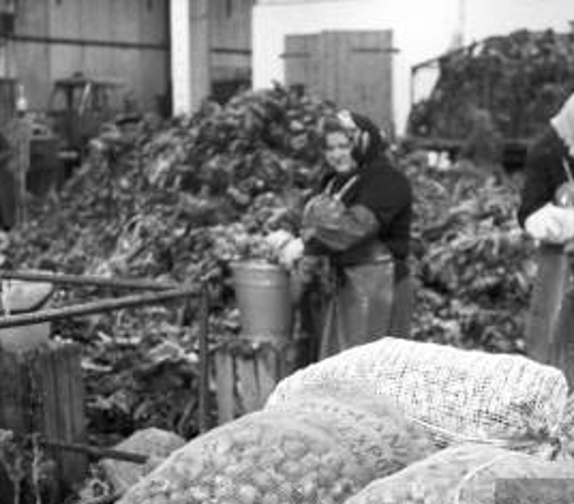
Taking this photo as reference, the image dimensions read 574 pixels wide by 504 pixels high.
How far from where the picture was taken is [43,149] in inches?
753

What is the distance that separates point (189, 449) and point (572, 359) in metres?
3.45

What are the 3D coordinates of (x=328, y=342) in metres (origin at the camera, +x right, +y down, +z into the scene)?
(0.20, 0.43, 6.76)

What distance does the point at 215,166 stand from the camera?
36.5ft

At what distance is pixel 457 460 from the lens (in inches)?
107

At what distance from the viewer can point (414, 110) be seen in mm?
14545

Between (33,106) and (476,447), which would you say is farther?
(33,106)

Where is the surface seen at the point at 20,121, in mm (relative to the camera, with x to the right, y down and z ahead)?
(-3468, -1691, 18862)

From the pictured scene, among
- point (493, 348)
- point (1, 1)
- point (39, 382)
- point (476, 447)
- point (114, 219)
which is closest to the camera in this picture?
point (476, 447)

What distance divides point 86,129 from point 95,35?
125 inches

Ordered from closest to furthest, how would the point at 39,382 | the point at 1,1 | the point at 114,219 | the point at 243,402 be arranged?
the point at 39,382 < the point at 243,402 < the point at 114,219 < the point at 1,1

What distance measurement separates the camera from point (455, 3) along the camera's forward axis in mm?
16607

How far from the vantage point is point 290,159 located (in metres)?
11.3

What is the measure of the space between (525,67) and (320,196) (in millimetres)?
6955

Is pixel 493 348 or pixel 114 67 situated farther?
pixel 114 67

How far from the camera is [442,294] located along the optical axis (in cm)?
977

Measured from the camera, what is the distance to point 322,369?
3753 millimetres

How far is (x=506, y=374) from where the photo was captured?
342cm

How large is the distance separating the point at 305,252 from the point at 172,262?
348 centimetres

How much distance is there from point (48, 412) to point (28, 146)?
530 inches

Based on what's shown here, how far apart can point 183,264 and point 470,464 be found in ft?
23.8

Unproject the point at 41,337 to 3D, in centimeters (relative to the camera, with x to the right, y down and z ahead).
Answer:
(-100, 35, 582)

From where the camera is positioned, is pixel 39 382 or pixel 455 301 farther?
pixel 455 301
